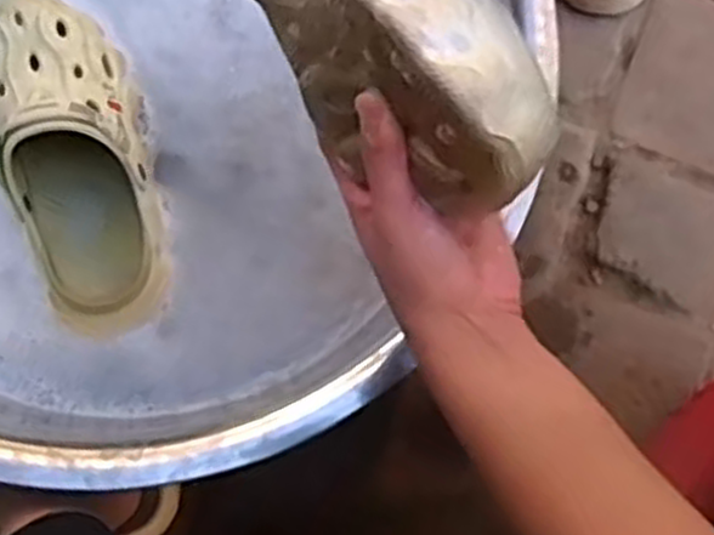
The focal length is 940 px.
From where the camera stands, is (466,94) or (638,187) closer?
(466,94)

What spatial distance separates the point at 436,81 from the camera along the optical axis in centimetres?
38.0

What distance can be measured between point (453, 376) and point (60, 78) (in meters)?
0.410

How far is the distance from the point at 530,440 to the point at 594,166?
0.458 m

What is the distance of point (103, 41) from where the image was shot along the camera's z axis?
0.725 metres

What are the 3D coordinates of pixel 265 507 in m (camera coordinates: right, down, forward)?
(-0.073, 0.189, 0.753)

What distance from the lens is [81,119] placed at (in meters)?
0.650

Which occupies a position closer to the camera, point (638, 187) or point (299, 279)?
point (299, 279)

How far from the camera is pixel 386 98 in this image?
0.430 meters

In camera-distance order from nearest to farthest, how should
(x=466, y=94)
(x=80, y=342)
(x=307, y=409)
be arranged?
(x=466, y=94) → (x=307, y=409) → (x=80, y=342)

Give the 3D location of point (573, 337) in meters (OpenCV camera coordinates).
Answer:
(0.179, 0.058, 0.800)

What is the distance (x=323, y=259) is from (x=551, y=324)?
0.205 metres

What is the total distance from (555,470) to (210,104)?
45.0cm

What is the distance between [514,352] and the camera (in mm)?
440

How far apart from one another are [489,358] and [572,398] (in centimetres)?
4.0

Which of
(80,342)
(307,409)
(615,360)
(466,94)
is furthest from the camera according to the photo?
(615,360)

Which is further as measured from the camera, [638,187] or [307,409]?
[638,187]

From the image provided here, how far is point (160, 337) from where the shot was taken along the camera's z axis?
706 mm

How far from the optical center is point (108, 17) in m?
0.757

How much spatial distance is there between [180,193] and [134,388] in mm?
154

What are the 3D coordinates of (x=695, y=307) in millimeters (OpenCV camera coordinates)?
(282, 33, 810)

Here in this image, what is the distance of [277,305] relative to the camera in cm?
72.4

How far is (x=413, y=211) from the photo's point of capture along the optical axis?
43.1 cm
